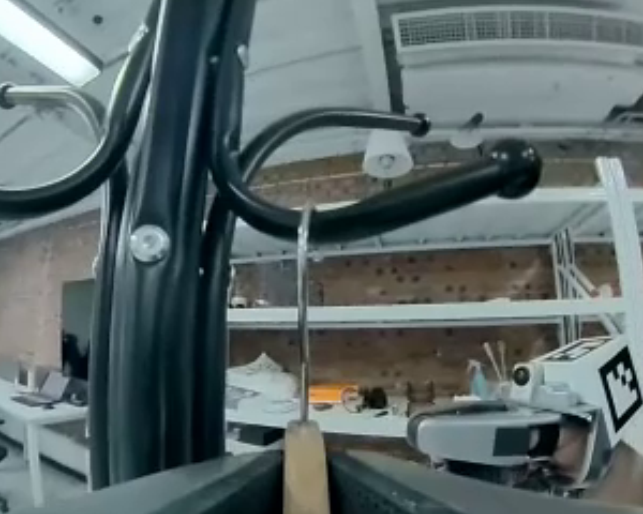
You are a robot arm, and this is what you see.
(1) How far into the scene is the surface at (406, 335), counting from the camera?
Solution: That's 1.76 m.
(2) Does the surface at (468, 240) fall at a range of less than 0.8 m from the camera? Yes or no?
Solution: No.
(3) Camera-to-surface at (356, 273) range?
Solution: Approximately 1.92 m.
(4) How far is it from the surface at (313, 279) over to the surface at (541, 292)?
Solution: It's about 1.31 m.
